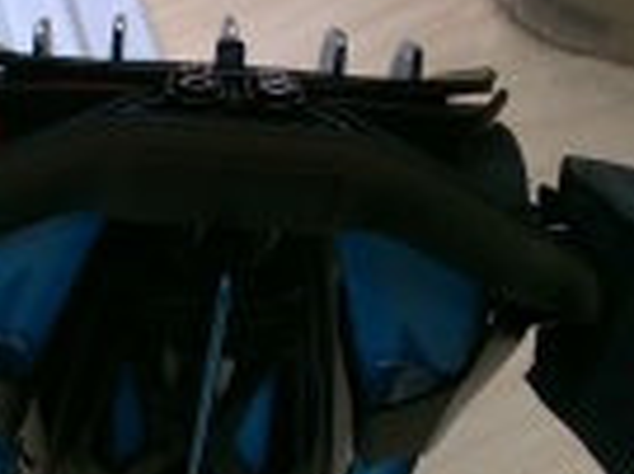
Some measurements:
| pixel column 49, row 185 depth | 0.08 m |
| lens-to-pixel column 199, row 171 distance | 0.08 m |
| pixel column 49, row 316 depth from viewpoint | 0.09 m |
